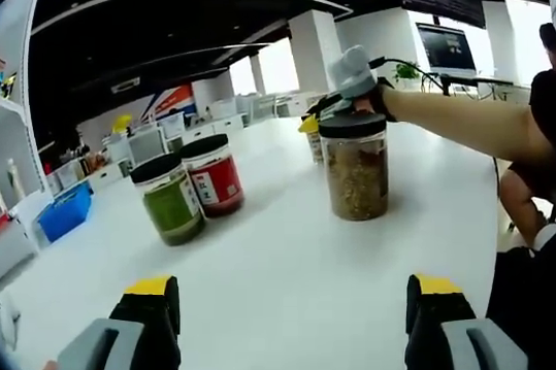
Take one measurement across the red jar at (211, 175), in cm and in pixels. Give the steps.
Physical size ≈ 12.7 cm
Edge pixels: (201, 139), (223, 215)
Apparent size = √((223 - 201)² + (215 - 139)²) = 79 px
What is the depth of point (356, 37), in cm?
429.9
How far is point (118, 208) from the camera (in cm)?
47.4
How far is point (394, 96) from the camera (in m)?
0.31
